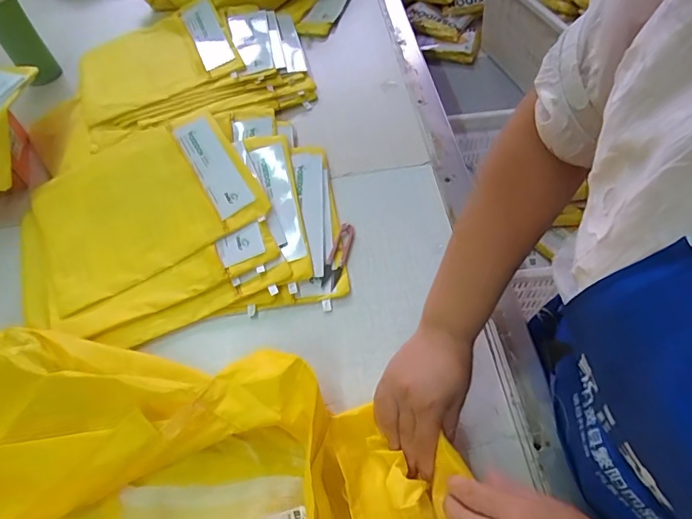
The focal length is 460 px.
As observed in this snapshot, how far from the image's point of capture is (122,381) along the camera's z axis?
18.81 inches

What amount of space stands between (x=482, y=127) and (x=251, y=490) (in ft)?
4.48

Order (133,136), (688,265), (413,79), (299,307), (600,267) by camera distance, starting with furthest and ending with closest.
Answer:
(413,79) > (133,136) > (299,307) > (600,267) > (688,265)

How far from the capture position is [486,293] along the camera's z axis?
438 mm

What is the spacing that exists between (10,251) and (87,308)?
23.1 centimetres

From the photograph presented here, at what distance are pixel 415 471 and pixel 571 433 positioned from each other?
145 mm

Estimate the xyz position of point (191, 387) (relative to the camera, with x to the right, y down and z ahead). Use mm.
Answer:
(-163, 134, 477)

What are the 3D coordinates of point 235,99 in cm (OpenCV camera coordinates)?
(-19.3, -27.9, 79.3)

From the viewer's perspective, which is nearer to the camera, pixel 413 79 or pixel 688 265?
pixel 688 265

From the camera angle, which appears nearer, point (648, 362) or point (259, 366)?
point (648, 362)

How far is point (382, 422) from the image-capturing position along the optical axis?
45.6cm

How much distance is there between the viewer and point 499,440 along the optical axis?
1.543 ft

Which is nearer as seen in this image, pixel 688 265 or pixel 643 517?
pixel 688 265

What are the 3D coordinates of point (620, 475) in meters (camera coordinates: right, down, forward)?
(0.205, 0.162, 0.346)

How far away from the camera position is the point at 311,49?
0.93 meters

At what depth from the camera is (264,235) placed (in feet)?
1.98

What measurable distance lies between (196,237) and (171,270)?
0.181 ft

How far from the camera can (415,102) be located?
798 mm

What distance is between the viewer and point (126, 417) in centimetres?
46.7

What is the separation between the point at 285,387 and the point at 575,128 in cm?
34.7

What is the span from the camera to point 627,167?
245mm

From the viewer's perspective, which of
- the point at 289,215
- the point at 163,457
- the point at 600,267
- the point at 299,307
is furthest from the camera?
the point at 289,215

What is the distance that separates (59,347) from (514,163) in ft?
1.71
